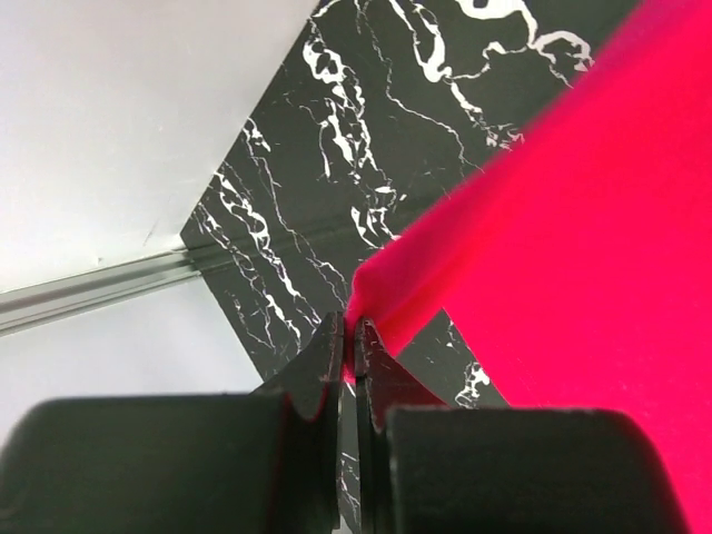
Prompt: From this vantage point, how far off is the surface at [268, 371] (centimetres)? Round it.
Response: The surface at [268, 371] has a depth from the camera of 45 centimeters.

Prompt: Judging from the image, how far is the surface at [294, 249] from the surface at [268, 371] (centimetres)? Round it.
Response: The real-world distance between the surface at [294, 249] and the surface at [268, 371] is approximately 14 centimeters.

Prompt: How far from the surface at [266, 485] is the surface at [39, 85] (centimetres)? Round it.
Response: Measured in 3D, the distance from the surface at [39, 85] to the surface at [266, 485] is 30 centimeters.

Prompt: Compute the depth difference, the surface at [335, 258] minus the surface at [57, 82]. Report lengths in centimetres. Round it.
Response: Measured from the camera, the surface at [335, 258] sits behind the surface at [57, 82] by 11 centimeters.

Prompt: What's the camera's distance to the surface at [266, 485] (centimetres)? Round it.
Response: Measured from the camera, the surface at [266, 485] is 4 centimeters away.

